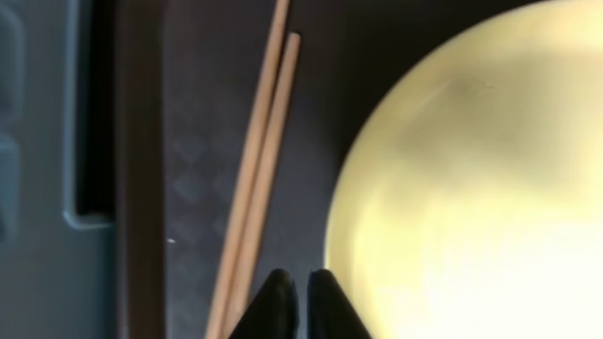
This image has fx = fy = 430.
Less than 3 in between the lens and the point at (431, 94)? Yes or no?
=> No
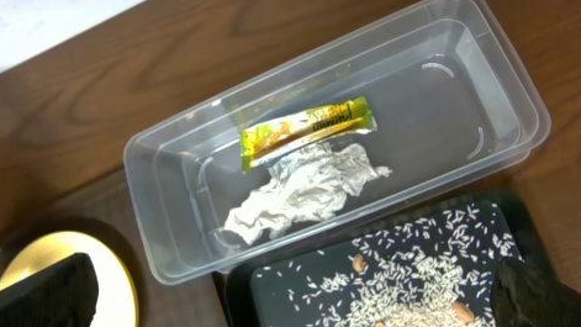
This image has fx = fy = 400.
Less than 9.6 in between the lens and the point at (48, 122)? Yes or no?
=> No
